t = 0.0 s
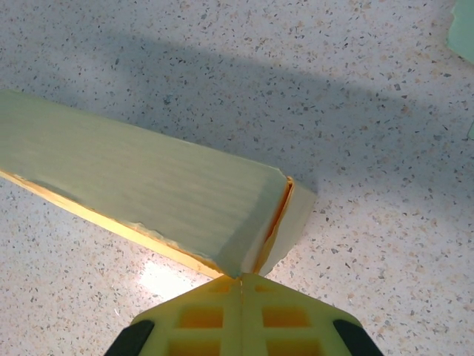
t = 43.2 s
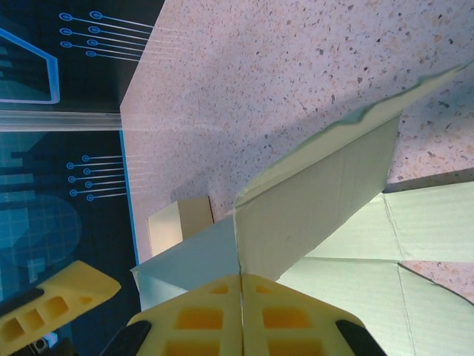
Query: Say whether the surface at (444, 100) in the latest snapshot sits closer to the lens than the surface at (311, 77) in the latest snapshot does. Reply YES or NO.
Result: YES.
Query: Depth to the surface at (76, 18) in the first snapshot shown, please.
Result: 10.6 inches.
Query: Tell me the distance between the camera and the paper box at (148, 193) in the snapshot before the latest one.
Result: 4.0 inches.
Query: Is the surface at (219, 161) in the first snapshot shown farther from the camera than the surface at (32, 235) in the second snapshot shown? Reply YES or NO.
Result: NO.
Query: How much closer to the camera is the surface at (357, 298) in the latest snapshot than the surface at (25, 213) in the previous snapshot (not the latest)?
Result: 3.7 inches.
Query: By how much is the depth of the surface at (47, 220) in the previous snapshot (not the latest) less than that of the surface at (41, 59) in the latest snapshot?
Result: 10.0 inches.
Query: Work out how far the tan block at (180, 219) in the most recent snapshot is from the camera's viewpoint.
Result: 12.6 inches.
